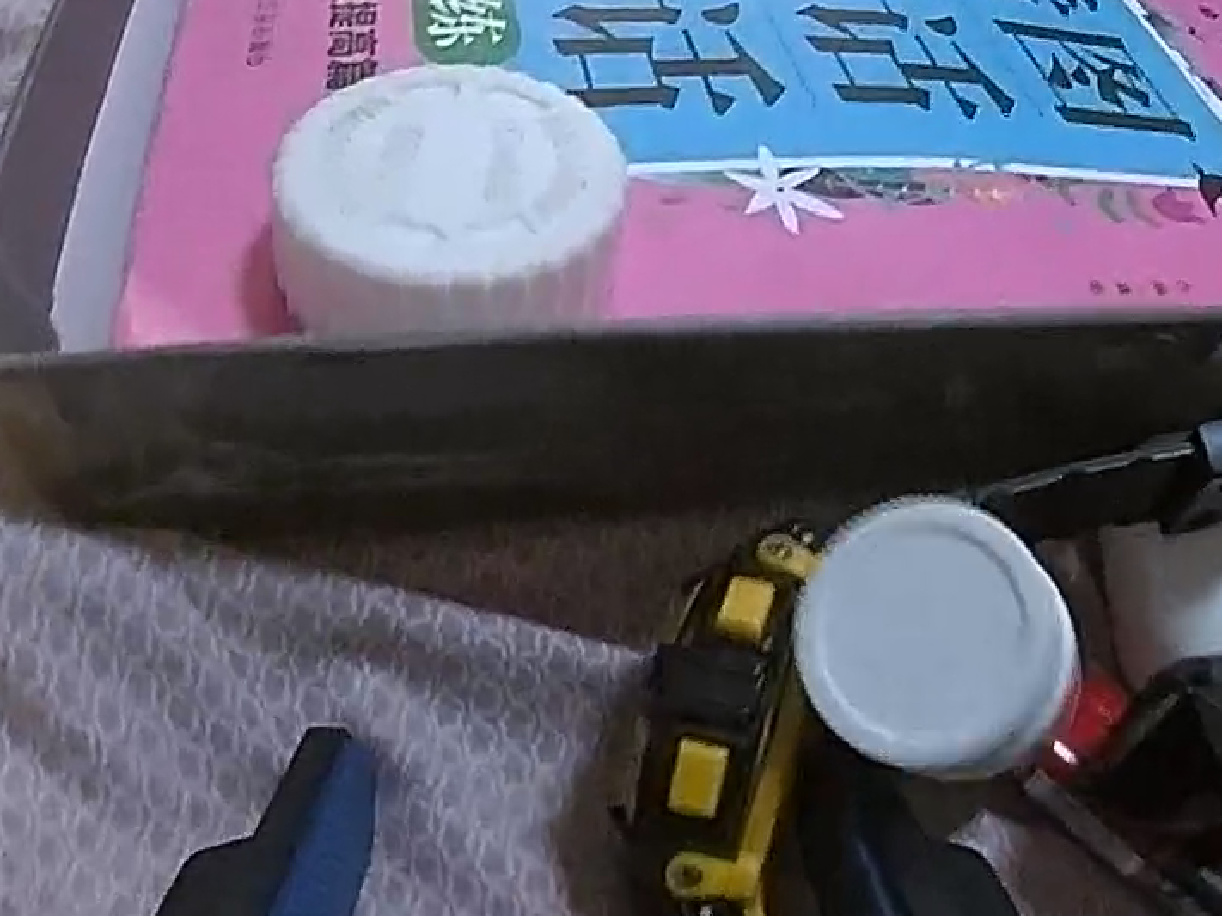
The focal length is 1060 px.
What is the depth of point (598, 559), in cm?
13.4
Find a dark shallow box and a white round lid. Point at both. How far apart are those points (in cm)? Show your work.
Dark shallow box: pixel (605, 415), depth ≈ 11.8 cm
White round lid: pixel (446, 208), depth ≈ 13.2 cm
Difference across the image ≈ 3.4 cm
Depth difference = 13.2 - 11.8 = 1.4 cm
Straight-line distance = sqrt(difference across the image^2 + depth difference^2) = sqrt(3.4^2 + 1.4^2) = 3.7 cm
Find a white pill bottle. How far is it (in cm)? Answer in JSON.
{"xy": [939, 635], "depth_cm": 9.5}
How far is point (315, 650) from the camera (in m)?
0.118
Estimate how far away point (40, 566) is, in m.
0.112
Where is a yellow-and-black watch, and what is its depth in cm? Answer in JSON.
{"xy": [719, 741], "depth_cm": 10.0}
